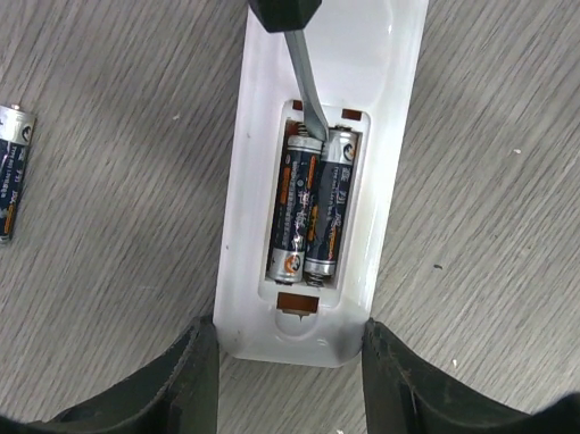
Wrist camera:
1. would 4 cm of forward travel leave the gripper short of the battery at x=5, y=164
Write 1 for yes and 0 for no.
0
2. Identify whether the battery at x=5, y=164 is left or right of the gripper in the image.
To grasp the battery at x=5, y=164, the jaws have to slide left.
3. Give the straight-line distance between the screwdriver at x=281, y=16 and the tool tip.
From the fingertips, the distance to the screwdriver at x=281, y=16 comes to 95 mm.
